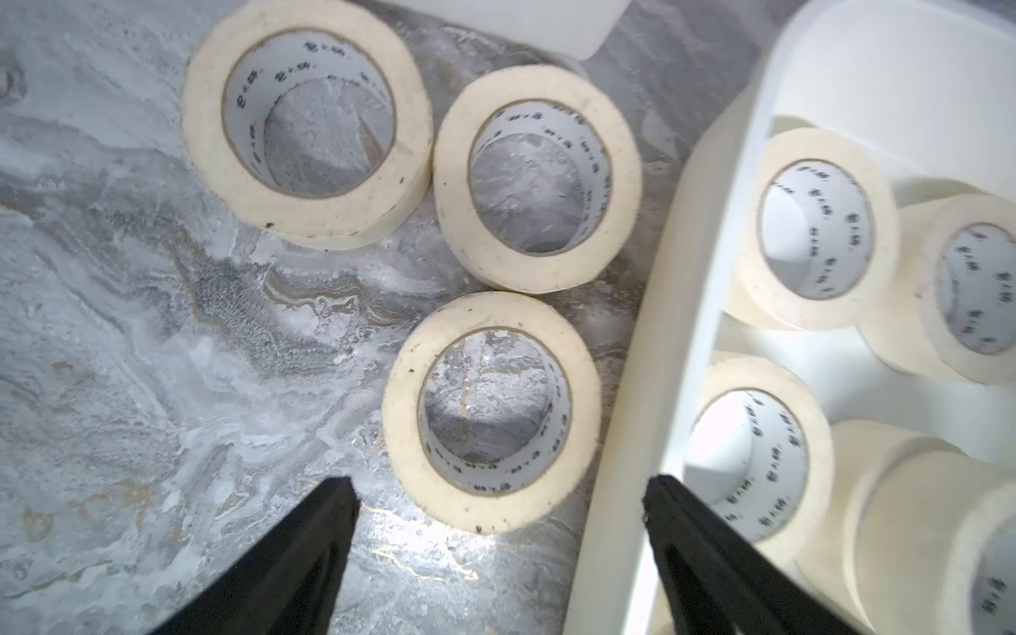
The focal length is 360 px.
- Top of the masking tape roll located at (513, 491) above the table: 3.6 cm
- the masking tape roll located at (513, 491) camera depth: 18.2 cm
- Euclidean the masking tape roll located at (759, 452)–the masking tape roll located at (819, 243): 14.2 cm
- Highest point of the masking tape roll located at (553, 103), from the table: 3.6 cm
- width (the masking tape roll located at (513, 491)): 11.3 cm
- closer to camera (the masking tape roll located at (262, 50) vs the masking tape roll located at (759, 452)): The masking tape roll located at (262, 50)
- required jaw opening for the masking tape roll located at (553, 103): 11.4 cm
